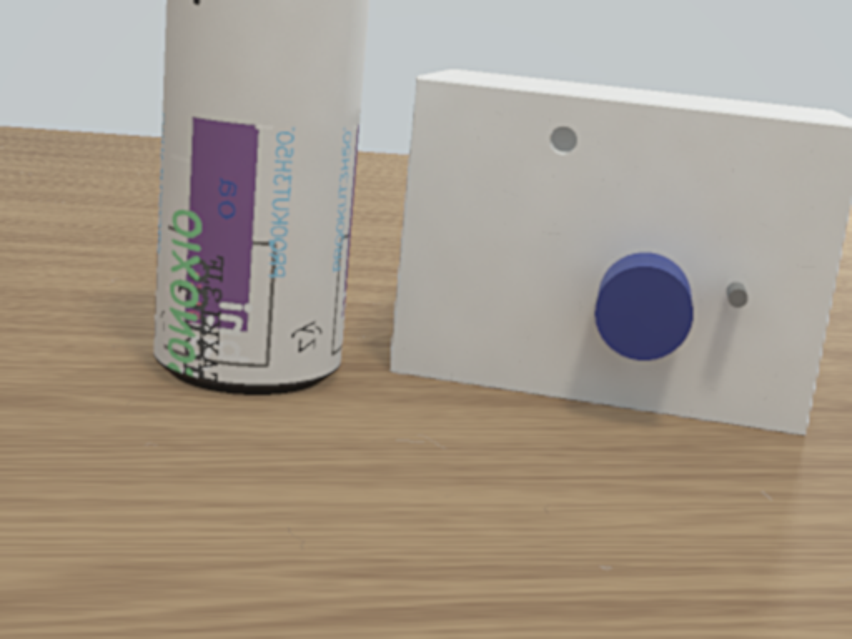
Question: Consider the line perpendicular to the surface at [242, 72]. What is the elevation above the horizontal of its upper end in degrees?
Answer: 0°

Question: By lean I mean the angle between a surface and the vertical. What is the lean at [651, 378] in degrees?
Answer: 0°

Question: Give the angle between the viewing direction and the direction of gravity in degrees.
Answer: 75°

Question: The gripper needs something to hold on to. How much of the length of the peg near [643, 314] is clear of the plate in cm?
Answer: 2 centimeters

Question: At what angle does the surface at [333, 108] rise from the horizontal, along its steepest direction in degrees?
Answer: 90°

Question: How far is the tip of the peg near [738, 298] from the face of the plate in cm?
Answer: 1 centimeter

